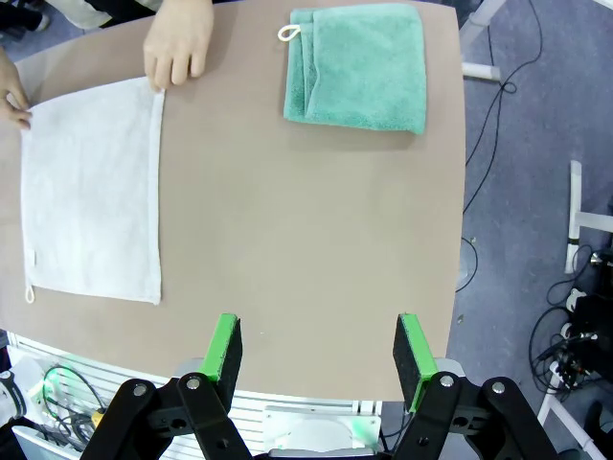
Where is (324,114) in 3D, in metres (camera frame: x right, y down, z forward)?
(0.020, -0.148, 0.401)

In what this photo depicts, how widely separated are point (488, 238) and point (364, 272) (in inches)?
42.30

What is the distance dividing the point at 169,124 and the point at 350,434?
0.653 metres

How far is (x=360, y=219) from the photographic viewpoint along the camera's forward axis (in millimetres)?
455

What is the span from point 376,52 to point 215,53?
0.754 ft

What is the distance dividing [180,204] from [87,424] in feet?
2.390

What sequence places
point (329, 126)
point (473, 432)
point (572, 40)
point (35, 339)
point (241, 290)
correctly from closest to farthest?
point (473, 432) < point (329, 126) < point (241, 290) < point (35, 339) < point (572, 40)

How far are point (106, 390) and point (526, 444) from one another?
2.992ft

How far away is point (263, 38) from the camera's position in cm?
43.7

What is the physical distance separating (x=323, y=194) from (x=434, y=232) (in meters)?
0.158

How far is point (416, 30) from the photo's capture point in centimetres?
38.4

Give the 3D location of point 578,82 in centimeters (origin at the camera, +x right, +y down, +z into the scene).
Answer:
(126.6, -72.2, 114.1)

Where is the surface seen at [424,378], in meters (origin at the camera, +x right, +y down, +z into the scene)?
(0.037, 0.044, 0.100)

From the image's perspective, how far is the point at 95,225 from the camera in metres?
0.497

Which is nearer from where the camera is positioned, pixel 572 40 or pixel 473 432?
pixel 473 432

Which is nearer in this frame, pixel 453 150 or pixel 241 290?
pixel 453 150

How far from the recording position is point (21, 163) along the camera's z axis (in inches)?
19.78

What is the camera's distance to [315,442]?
58.6 centimetres

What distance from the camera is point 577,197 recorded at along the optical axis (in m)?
1.195

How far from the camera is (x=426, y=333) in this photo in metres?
0.465

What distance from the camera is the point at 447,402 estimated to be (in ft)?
0.278

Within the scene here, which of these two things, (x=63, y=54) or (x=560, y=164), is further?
(x=560, y=164)

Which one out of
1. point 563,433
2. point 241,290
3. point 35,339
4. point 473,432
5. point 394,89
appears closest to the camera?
point 473,432
